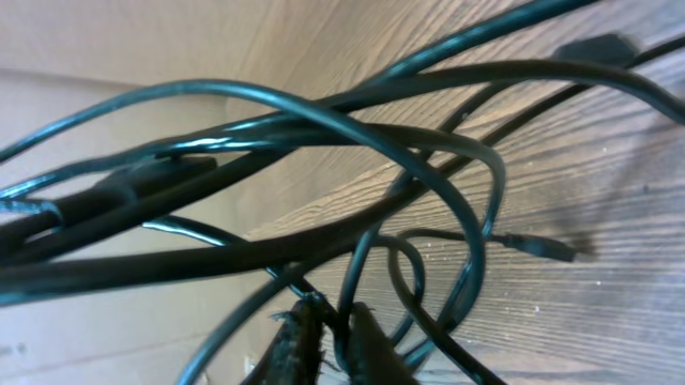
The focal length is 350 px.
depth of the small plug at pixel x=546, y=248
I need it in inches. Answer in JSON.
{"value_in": 8.3}
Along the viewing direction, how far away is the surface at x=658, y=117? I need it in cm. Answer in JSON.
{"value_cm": 16.4}
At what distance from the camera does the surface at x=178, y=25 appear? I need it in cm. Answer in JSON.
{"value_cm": 64.9}
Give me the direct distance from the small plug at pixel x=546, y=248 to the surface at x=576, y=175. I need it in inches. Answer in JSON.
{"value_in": 1.9}
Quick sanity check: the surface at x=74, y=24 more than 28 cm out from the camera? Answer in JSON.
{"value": true}
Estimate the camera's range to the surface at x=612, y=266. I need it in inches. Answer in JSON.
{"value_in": 7.2}
